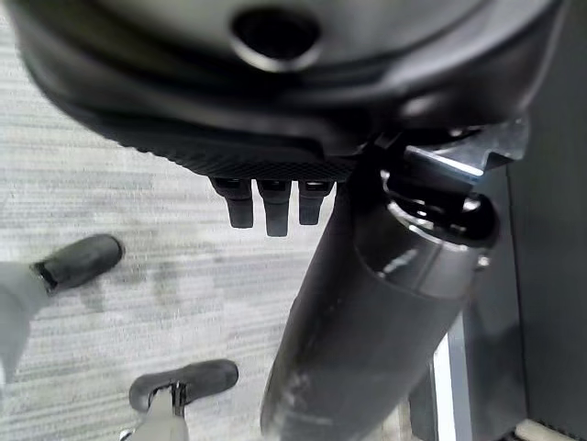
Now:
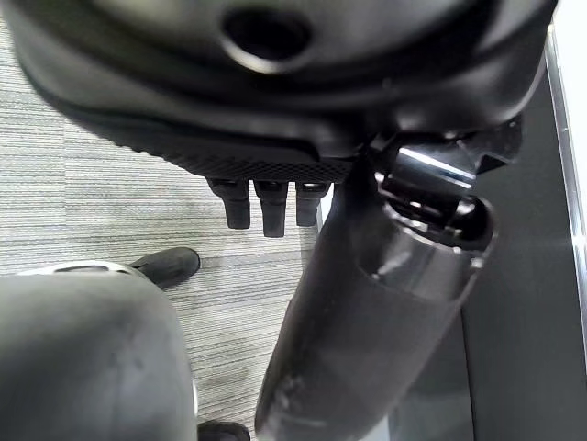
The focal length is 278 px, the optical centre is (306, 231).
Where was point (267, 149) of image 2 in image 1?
on the gripper
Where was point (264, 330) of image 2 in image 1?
hidden
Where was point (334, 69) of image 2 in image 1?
on the gripper
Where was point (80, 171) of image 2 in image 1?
hidden
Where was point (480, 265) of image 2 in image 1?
on the gripper
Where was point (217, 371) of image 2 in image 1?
hidden
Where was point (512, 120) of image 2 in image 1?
on the gripper
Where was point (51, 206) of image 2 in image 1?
hidden
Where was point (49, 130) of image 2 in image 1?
hidden
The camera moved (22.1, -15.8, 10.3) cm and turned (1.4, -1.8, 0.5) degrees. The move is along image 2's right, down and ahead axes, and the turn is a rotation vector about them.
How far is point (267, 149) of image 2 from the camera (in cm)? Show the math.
Match in image 1: it moves with the camera, so can't triangulate
Estimated depth ≈ 6.0 cm
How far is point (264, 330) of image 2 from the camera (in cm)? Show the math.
Match in image 1: hidden, so can't triangulate
Estimated depth ≈ 62.6 cm
